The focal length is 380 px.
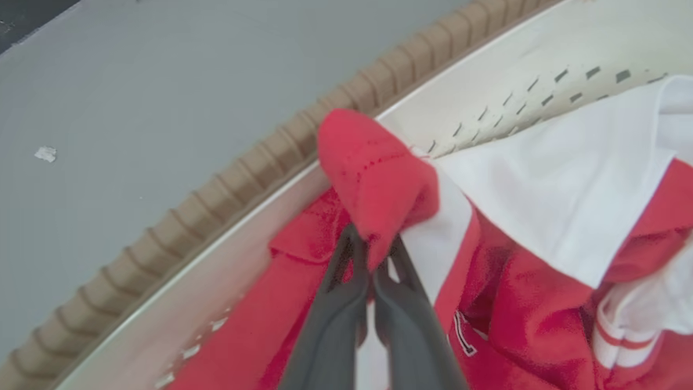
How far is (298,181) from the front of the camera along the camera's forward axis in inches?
5.07

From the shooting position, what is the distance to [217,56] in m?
0.31

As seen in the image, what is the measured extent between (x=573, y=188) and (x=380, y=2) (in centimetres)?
25.1

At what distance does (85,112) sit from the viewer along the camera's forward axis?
0.971ft

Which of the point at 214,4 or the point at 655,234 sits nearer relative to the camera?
the point at 655,234

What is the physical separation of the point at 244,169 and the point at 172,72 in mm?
228

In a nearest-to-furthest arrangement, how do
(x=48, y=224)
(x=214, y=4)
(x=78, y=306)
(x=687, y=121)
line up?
(x=78, y=306), (x=687, y=121), (x=48, y=224), (x=214, y=4)

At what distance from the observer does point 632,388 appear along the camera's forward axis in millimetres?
148

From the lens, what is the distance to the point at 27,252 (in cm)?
26.3

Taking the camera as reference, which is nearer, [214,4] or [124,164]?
[124,164]

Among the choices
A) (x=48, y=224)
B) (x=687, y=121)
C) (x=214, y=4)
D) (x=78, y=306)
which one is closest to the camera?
(x=78, y=306)

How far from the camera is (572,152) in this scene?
0.14 m

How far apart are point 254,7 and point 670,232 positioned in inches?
12.76

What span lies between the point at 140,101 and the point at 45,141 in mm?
73

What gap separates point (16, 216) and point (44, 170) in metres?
0.04

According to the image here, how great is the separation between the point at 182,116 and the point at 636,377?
12.42 inches

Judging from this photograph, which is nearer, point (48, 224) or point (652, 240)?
point (652, 240)

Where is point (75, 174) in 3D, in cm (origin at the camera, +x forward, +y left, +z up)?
(28.0, 19.1, 1.5)

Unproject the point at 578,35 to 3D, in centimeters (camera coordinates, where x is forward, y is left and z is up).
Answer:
(13.8, -8.9, 6.2)

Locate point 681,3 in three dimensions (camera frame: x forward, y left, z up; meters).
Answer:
(0.116, -0.113, 0.066)

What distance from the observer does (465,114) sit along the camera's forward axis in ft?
0.50

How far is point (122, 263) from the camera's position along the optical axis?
0.368 feet

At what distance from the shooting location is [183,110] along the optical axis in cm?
29.4
